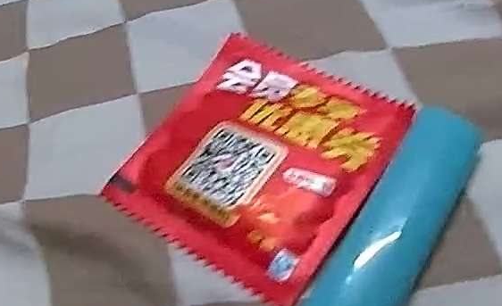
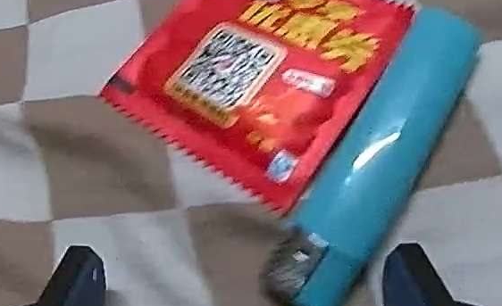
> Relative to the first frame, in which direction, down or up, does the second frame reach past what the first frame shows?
down
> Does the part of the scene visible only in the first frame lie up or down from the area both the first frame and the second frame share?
up
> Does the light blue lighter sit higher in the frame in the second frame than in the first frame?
yes
